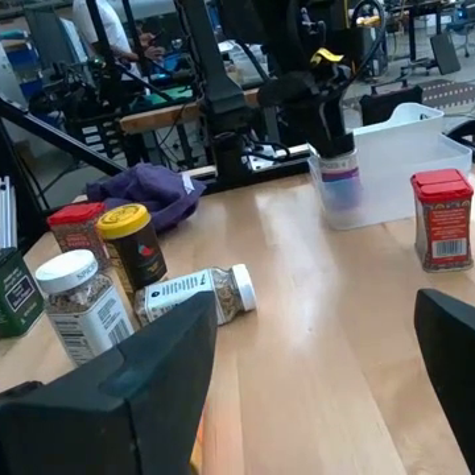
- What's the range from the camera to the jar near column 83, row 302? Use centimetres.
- 33.6 cm
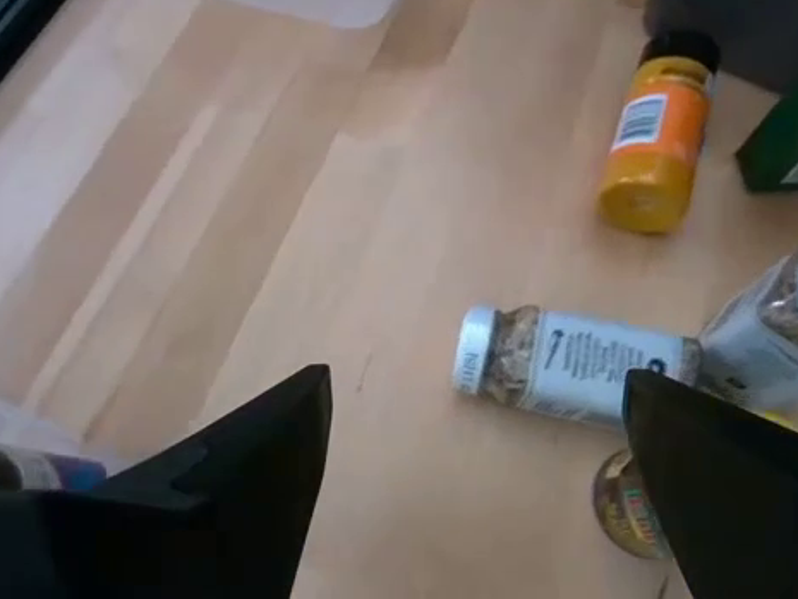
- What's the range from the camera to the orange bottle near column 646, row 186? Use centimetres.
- 28.5 cm
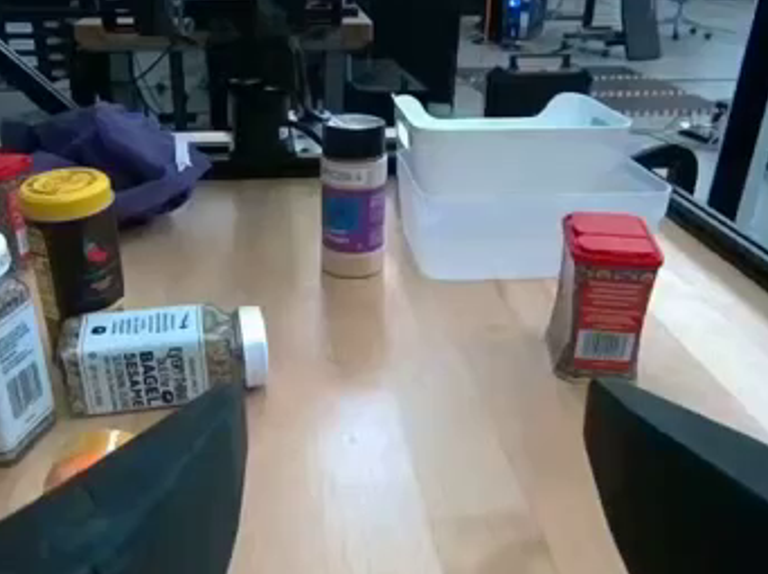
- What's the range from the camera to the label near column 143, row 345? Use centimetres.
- 38.0 cm
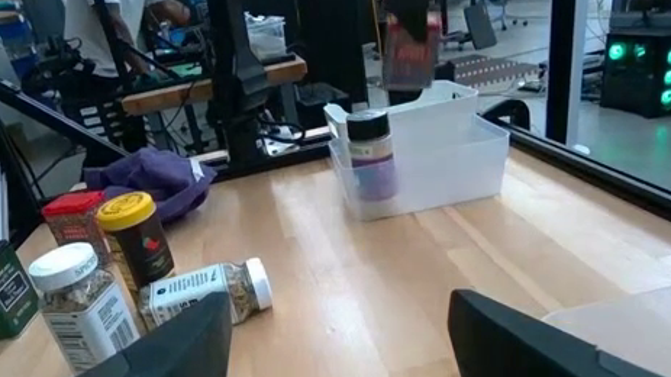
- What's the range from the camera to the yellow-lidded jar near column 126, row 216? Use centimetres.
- 39.6 cm
